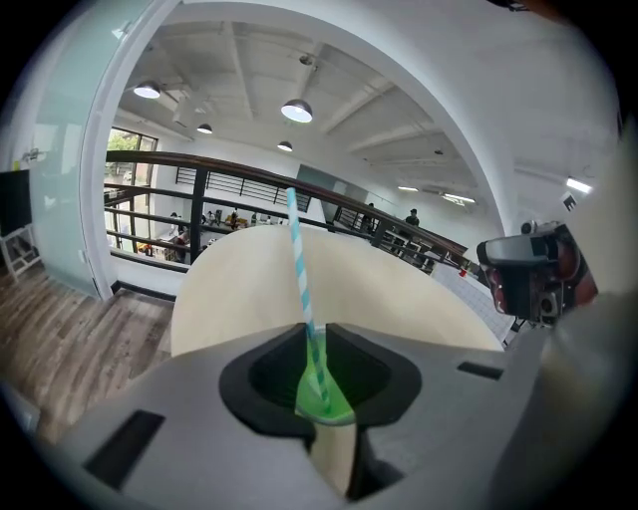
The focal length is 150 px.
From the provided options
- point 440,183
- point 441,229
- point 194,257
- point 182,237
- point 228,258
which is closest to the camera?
point 228,258

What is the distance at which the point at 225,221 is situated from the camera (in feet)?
24.890

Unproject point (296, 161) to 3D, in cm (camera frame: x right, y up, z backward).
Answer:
(-97.2, 391.7, -583.7)

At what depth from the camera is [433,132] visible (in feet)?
8.873

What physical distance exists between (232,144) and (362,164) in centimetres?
584.5

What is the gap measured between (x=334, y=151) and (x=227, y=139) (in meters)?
4.541

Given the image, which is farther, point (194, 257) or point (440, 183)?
point (440, 183)

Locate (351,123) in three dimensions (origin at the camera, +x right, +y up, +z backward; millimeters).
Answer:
(1072, 4350, -4040)

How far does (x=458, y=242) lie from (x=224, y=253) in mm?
8311

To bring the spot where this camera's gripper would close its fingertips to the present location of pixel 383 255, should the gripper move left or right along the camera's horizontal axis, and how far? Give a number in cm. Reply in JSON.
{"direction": "right", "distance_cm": 34.6}

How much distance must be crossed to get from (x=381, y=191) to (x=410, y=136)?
13.582 feet

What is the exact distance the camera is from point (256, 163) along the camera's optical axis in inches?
213.82

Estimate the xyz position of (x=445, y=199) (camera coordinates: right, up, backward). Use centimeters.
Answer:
(592.1, 251.4, -564.9)

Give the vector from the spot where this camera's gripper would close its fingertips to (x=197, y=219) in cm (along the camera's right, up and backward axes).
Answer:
(-76.6, 26.2, -67.0)

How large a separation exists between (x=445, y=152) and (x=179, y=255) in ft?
29.648

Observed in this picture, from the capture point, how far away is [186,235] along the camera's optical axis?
434.9cm

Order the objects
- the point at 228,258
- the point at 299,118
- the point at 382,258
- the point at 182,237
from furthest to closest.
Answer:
1. the point at 182,237
2. the point at 299,118
3. the point at 382,258
4. the point at 228,258

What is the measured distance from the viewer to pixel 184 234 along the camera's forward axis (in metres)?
4.259

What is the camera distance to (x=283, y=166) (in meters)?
5.798

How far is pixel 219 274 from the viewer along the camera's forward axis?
0.773 ft

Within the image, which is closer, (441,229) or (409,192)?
(441,229)

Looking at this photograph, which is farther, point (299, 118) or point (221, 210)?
point (221, 210)

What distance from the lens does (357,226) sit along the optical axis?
23.572 ft

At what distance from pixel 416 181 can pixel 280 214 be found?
7644 mm

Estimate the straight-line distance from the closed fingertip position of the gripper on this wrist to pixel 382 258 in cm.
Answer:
68.6

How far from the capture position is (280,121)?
178.15 inches
